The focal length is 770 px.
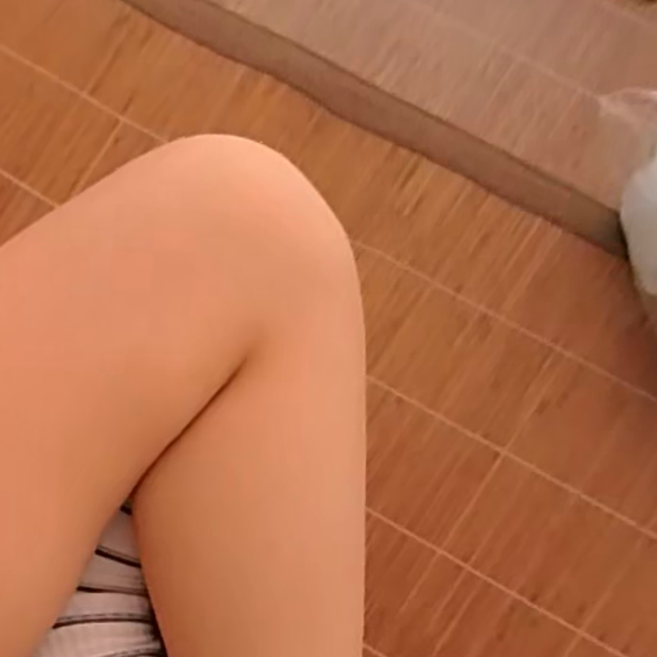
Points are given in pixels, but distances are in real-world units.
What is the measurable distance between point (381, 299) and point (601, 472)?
0.545ft

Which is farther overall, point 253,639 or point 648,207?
point 648,207

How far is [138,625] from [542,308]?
0.310 metres

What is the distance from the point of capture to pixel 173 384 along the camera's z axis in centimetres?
35.6

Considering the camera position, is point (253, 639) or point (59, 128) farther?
point (59, 128)

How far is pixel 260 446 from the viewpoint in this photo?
368mm

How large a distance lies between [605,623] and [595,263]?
0.710 ft

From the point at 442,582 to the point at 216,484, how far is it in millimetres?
175

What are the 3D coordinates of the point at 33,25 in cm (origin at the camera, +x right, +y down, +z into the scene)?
(-19.9, -19.9, 52.9)

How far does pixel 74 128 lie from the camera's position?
517 mm

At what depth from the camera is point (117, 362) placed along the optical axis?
13.65 inches

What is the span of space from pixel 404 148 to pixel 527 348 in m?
0.148

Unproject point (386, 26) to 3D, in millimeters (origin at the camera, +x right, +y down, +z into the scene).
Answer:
(29, -189, 572)

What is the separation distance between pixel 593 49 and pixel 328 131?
184mm

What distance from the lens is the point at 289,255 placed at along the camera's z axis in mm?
367

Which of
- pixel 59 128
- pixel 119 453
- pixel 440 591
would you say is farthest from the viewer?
pixel 59 128

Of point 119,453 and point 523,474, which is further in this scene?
point 523,474

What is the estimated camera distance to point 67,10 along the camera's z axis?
0.538 metres

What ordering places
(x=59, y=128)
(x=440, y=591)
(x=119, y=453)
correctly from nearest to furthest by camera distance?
(x=119, y=453) < (x=440, y=591) < (x=59, y=128)

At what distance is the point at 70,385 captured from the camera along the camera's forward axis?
1.122 feet

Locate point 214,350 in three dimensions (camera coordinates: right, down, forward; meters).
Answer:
(-0.054, 0.011, 0.358)

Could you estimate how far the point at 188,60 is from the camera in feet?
1.772

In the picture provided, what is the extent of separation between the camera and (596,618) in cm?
47.0
